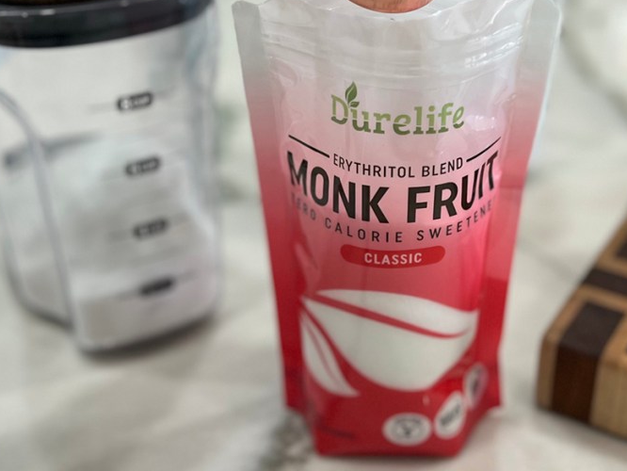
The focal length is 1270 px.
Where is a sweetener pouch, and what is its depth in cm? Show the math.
Location: (392, 200)
Endpoints: (384, 451), (399, 15)
Size in the image = √((399 - 384)² + (451 - 15)²) = 436 px
Real size ≈ 19.5 cm
Depth = focal length · real size / size in the image = 1270 · 19.5 / 436 = 56.8 cm
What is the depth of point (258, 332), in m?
0.723
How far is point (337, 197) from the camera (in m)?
0.562
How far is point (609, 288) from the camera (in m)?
0.679
